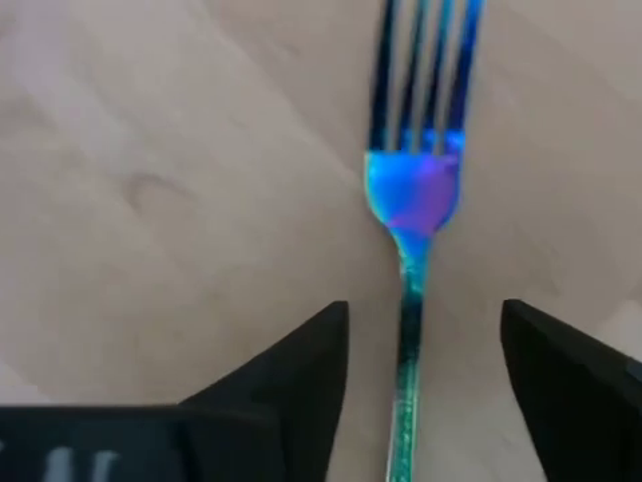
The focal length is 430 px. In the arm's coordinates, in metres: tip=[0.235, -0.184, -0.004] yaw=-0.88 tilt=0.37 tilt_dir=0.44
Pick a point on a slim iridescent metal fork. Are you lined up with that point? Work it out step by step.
Slim iridescent metal fork: pixel (415, 201)
Going straight down, the gripper lands at: (423, 316)
Gap right in the picture ≈ -0.003 m
Gap up in the picture ≈ 0.029 m
Picture right, in the arm's axes = (cos(yaw), sin(yaw)) = (cos(-0.88), sin(-0.88)) = (0.637, -0.771)
Picture up, in the arm's axes = (-sin(yaw), cos(yaw)) = (0.771, 0.637)
Move = gap right × picture right + gap up × picture up = -0.003 × (0.637, -0.771) + 0.029 × (0.771, 0.637) = (0.020, 0.021) m
Target = tip + move = (0.235, -0.184) + (0.020, 0.021) = (0.255, -0.163) m
Distance to move = √(0.020² + 0.021²) = 0.029 m
Lined up (within 0.02 m)? 0.029 ≥ 0.02, so no
